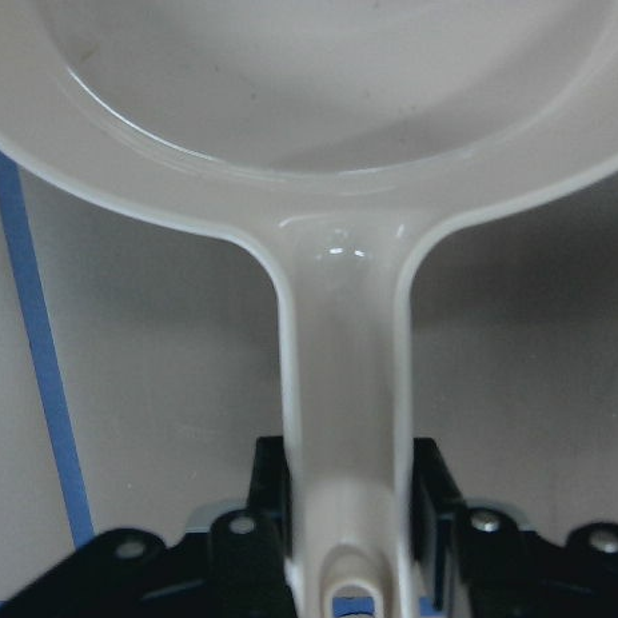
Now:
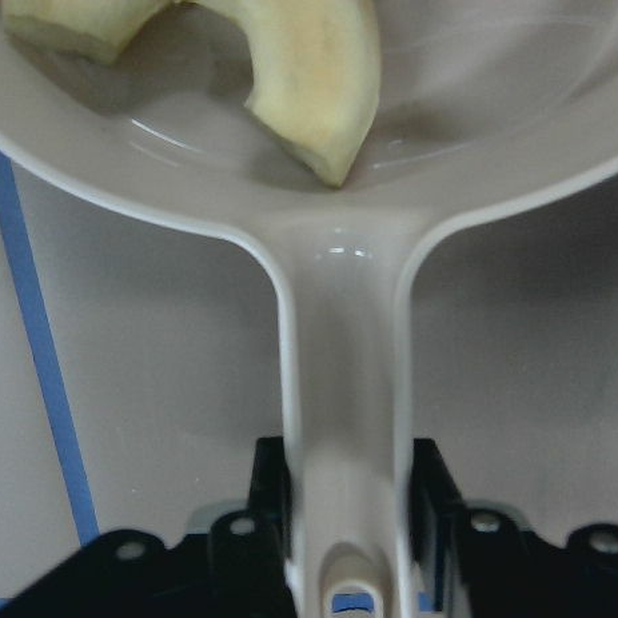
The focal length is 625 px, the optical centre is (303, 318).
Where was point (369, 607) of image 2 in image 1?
[371, 611]
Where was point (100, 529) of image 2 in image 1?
[97, 529]
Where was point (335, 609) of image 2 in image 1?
[337, 611]
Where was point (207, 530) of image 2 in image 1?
on the gripper
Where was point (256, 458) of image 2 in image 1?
on the gripper
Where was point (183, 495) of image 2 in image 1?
[182, 494]
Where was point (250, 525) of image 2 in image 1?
on the gripper
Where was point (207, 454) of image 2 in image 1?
[207, 450]
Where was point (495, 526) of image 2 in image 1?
on the gripper
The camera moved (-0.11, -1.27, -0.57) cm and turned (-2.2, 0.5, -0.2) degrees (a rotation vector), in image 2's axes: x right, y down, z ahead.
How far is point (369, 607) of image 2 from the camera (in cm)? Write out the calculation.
Match in image 1: (371, 611)
Lens distortion: small
With the camera's turn undone = (371, 611) rotated by (2.2, -0.5, 0.2) degrees = (363, 582)
Disparity in y = 582 - 607 = -25 px
Pixels from centre = 582 - 318 = 264 px
Depth = (focal length * move down - pixels from centre * move ahead) / disparity = (625 * (-1.27) - 264 * (-0.57)) / (-25) = (-793.75 - (-150.48)) / (-25) = -643.27 / (-25) = 25.7 cm
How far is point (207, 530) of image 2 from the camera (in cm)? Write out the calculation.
Match in image 1: it moves with the camera, so can't triangulate
Depth by eye: about 11.0 cm
